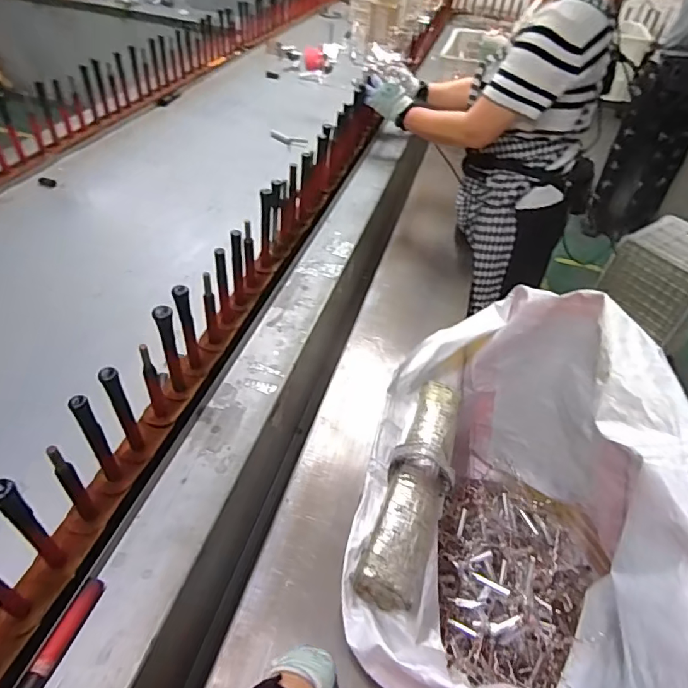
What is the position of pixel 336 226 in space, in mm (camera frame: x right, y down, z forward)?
(-16, -251, 1062)

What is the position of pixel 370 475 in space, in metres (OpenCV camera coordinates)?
(0.044, 0.222, 0.810)

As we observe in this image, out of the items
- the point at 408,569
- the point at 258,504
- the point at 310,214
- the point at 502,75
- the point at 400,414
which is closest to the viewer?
the point at 408,569

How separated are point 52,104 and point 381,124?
2.964ft

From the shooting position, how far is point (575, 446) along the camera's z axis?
1086mm

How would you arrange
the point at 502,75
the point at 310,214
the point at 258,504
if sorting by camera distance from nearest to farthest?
1. the point at 258,504
2. the point at 310,214
3. the point at 502,75

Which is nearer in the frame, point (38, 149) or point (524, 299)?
point (524, 299)

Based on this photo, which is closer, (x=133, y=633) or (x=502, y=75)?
(x=133, y=633)

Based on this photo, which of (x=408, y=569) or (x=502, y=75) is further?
(x=502, y=75)

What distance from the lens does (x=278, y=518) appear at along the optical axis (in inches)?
29.90

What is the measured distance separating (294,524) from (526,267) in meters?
0.978

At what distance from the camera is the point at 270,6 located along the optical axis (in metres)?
2.115

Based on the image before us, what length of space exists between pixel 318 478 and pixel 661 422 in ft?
1.727

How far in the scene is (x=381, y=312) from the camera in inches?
45.65

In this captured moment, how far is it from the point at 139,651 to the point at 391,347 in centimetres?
74.2

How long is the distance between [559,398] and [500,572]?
394mm

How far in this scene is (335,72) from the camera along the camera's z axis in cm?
188.3

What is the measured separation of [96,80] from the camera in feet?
4.042

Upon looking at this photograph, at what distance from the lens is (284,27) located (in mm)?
2102

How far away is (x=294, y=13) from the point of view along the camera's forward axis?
226.9 cm

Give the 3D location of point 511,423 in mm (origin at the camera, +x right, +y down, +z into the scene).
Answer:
(411, 198, 1199)

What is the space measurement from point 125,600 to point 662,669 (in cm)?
62.6

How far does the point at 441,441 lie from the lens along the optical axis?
0.836m
